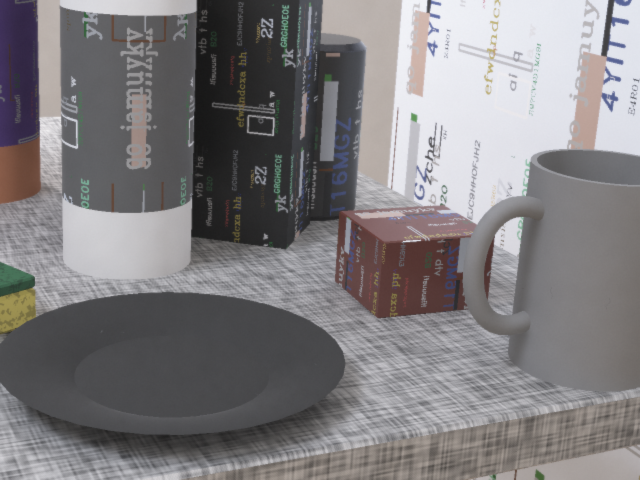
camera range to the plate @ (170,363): 52.5 centimeters.
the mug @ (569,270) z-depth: 52.0 centimeters.
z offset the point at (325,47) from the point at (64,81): 11.1 centimeters.
